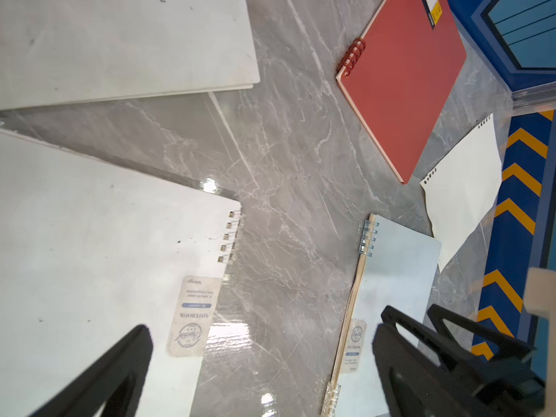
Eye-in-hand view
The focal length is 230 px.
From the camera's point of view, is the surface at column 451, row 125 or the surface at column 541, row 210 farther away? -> surface at column 541, row 210
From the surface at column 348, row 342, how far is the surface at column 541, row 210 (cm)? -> 57.0
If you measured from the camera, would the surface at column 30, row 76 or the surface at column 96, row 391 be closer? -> surface at column 96, row 391
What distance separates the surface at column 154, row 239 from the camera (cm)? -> 17.6
